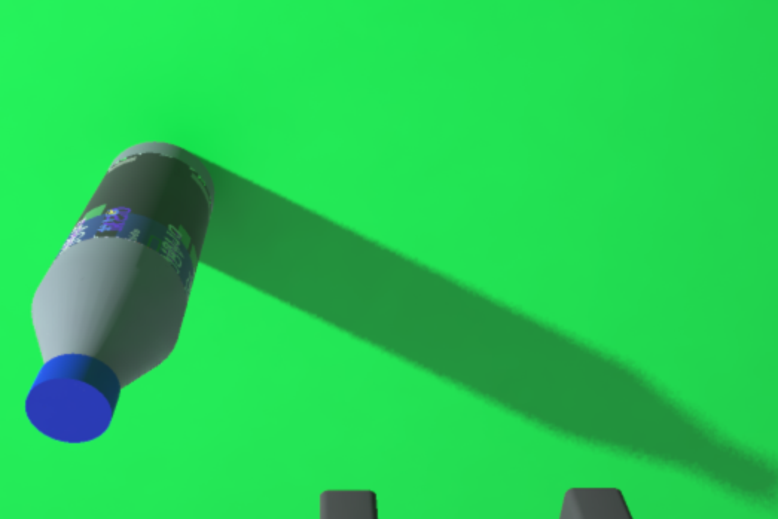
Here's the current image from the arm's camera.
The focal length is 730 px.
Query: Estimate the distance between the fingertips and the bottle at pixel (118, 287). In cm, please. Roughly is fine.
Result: Around 20 cm
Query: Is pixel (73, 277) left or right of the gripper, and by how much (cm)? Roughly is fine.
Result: Left 12 cm
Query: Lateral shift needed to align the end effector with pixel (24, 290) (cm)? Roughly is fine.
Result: Left 20 cm
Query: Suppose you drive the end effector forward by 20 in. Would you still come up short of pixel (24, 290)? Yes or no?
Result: No
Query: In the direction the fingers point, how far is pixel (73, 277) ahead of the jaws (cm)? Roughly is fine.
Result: Around 16 cm
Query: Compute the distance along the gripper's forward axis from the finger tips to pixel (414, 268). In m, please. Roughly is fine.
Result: Around 0.28 m
